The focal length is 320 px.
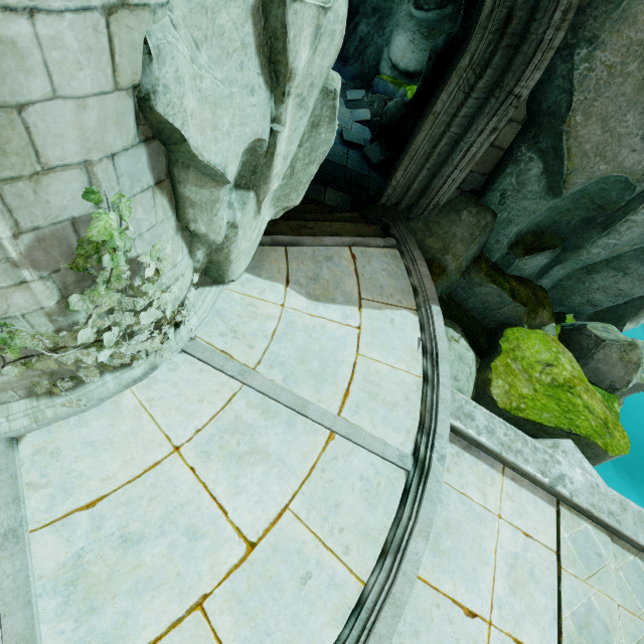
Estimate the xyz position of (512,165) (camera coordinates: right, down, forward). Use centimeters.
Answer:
(351, -288, 592)

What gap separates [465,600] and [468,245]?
20.2 feet

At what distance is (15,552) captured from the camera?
3.00 m

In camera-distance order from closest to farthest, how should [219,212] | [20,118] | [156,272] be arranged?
[20,118], [156,272], [219,212]

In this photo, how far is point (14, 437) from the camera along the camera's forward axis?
343 centimetres

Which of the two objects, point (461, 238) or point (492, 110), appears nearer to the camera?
point (492, 110)

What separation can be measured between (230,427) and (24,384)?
7.21 ft

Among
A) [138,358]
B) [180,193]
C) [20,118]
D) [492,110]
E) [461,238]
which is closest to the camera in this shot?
[20,118]

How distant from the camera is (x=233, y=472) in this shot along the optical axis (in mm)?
3959

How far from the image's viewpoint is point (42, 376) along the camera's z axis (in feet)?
10.9

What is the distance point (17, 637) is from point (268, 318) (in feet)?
13.5

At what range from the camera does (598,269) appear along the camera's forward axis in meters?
8.02

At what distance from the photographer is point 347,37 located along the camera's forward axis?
44.5ft

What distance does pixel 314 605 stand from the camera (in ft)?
11.6

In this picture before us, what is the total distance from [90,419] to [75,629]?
191cm

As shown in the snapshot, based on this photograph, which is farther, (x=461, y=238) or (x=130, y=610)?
(x=461, y=238)

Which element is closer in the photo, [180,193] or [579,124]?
[180,193]

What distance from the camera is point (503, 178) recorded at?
20.1 ft

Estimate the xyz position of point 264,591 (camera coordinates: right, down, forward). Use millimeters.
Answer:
(-623, 2900, 3469)

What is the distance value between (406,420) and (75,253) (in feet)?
15.3

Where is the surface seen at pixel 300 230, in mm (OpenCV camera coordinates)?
(-456, -1918, 6781)

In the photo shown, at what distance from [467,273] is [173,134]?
689 cm

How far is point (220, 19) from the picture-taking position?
88.1 inches
